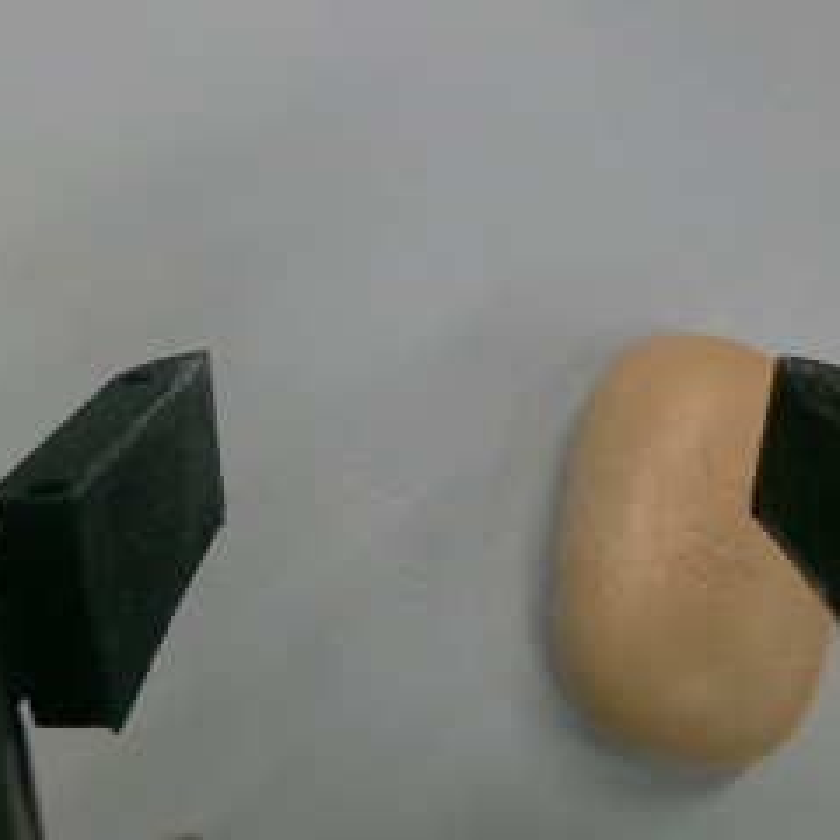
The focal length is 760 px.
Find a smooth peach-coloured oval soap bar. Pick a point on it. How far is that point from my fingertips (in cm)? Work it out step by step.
Where the fingertips would meet: at (474, 387), depth ~ 10.8 cm
Smooth peach-coloured oval soap bar: at (691, 617), depth ~ 14.8 cm
Ahead = object depth - fingertip depth = 14.8 - 10.8 = 4.0 cm
Right of the fingertips ~ 4.4 cm
Down from the fingertips ~ 4.3 cm
Distance = sqrt(ahead**2 + right**2 + down**2) = sqrt(4.0**2 + 4.4**2 + 4.3**2) = 7.3 cm
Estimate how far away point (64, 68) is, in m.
0.205
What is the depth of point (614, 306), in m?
0.196
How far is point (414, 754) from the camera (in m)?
0.158
